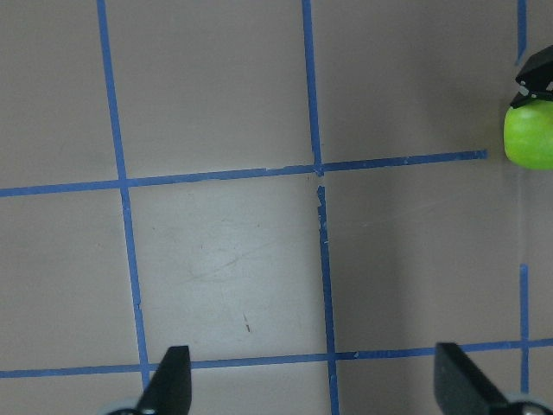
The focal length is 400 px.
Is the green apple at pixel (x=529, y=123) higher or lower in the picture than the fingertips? higher
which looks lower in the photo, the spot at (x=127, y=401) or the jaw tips the spot at (x=127, y=401)
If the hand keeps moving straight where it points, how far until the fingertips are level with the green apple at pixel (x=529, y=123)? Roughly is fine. 26 centimetres
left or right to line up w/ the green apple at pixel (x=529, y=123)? right
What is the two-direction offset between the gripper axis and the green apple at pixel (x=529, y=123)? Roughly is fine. 24 centimetres to the right, then 12 centimetres up
